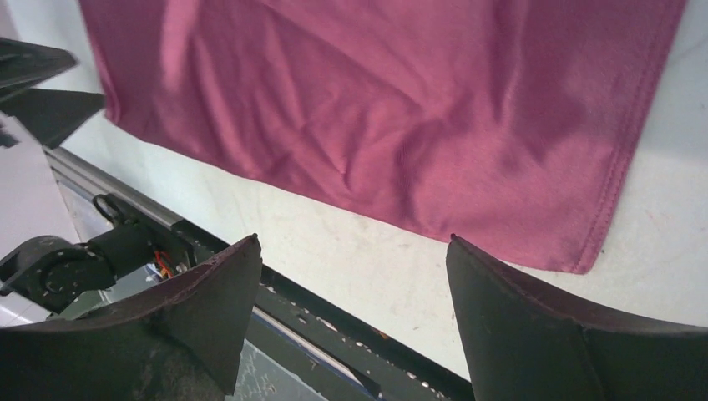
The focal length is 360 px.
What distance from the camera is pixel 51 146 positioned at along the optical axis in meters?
0.376

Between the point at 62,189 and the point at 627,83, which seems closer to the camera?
the point at 627,83

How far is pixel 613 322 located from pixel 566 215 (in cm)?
13.6

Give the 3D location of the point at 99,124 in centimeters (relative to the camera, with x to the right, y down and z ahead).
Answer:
(-32.9, -9.8, 45.6)

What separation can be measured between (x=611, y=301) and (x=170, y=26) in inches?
14.51

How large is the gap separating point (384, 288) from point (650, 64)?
0.698 feet

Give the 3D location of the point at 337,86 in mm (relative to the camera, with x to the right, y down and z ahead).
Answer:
(-13, -74, 233)

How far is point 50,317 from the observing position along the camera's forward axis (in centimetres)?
40.2

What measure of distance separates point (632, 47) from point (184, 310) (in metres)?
0.185

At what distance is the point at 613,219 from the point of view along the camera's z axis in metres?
0.175

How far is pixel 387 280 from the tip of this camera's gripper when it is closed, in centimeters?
14.1

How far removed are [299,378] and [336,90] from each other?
345mm

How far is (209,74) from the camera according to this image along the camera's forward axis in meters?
0.299

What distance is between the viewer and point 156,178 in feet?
1.405

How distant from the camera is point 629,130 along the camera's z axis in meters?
0.156

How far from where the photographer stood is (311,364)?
1.283ft

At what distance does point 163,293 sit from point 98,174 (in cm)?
55.8

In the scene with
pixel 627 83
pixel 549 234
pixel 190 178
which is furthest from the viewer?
pixel 190 178

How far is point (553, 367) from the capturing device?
7.0 cm

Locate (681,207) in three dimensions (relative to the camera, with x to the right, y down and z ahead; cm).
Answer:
(14.4, 0.3, 15.7)

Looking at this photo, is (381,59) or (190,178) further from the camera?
(190,178)

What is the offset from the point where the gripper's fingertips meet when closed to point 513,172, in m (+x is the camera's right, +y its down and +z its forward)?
(0.085, -0.032, 0.043)

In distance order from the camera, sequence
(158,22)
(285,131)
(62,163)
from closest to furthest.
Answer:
(285,131) < (158,22) < (62,163)

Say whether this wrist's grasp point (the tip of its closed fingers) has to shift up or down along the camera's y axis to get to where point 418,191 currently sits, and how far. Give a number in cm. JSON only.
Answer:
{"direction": "up", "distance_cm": 2.3}

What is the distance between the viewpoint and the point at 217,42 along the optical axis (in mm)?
278

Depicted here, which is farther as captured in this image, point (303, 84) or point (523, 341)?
point (303, 84)

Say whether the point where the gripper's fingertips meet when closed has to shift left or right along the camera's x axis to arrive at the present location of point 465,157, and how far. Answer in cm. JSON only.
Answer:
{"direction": "right", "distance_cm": 6.3}
